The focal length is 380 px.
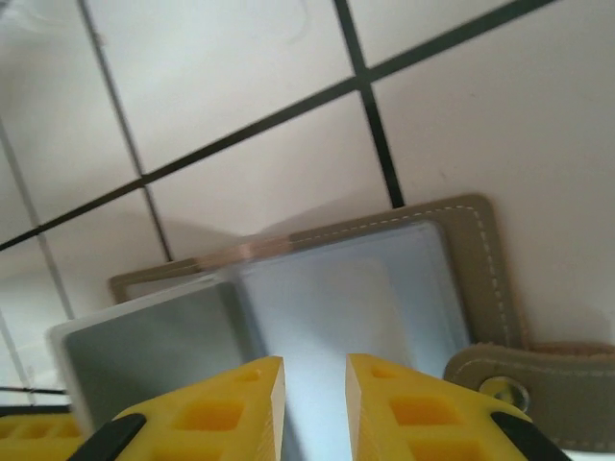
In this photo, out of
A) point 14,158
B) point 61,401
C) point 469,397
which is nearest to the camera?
point 469,397

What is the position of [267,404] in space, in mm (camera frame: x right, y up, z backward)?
(-7, -31, -69)

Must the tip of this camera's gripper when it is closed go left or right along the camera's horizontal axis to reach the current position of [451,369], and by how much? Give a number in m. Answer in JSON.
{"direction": "right", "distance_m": 0.032}

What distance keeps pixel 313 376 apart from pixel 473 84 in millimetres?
93

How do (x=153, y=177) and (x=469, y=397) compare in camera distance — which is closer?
(x=469, y=397)

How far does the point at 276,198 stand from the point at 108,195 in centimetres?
9.1

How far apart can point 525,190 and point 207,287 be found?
98mm

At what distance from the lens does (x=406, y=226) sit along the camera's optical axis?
0.102 metres

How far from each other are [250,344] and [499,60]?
0.109m

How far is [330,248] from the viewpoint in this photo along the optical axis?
11.5 centimetres

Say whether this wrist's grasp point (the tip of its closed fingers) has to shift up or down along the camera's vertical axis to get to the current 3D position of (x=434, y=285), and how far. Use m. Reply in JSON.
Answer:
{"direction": "up", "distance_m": 0.021}

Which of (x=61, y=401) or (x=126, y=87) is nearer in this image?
(x=126, y=87)

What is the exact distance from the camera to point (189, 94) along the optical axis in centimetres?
13.0

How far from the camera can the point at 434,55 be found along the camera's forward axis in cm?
9.0

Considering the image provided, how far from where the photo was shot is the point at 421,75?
0.092 metres

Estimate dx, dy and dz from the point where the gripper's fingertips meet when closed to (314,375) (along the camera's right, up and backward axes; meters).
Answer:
(0.000, -0.010, -0.026)

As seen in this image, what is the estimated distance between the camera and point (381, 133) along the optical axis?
100mm

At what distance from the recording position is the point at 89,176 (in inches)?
6.72

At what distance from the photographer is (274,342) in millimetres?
125

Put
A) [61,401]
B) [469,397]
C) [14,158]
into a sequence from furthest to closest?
[61,401], [14,158], [469,397]

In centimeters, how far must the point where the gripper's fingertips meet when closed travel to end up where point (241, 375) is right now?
2.2

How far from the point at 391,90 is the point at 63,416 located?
0.496 ft

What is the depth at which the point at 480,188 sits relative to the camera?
91 millimetres

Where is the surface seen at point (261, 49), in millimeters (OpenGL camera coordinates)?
(-13, 55, -112)

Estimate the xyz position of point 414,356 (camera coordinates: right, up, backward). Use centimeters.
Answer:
(3.0, -3.4, -10.6)

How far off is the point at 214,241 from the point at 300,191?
4.3 centimetres

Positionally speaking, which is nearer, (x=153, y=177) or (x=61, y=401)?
(x=153, y=177)
